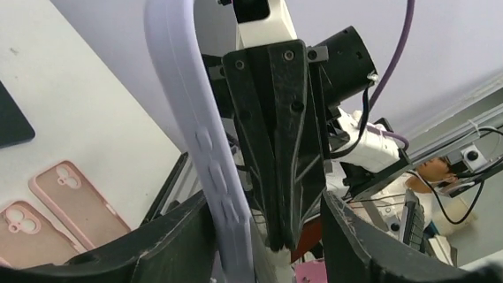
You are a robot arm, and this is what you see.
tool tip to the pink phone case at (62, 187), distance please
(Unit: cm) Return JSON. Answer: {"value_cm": 43.4}
